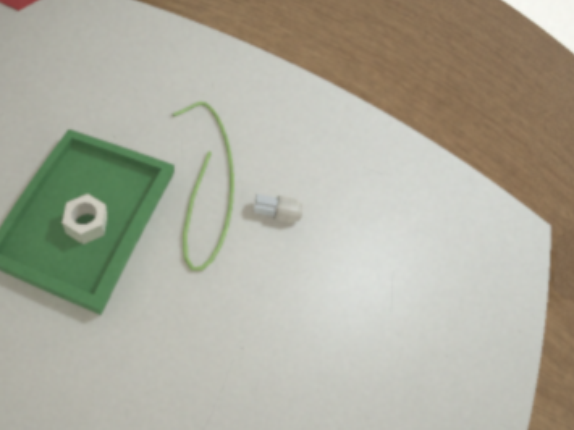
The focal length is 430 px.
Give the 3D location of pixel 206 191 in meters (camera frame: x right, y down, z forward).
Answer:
(-0.057, -0.017, 0.302)

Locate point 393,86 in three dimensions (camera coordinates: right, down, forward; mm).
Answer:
(544, -661, 2112)

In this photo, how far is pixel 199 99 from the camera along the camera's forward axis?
0.351 meters

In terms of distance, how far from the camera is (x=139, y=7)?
0.408m

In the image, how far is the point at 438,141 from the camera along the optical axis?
6.493ft

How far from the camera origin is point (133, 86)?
0.341 metres

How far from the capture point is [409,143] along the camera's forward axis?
0.396m

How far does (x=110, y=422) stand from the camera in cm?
20.4

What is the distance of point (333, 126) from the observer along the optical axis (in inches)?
14.79

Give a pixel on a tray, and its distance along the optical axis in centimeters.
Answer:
(47, 243), 24.6 centimeters

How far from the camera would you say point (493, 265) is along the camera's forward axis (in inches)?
13.66

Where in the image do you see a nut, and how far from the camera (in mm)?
(80, 210), 258 mm

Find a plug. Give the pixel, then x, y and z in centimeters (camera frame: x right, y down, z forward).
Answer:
(278, 207), at (-0.5, -0.5, 29.5)
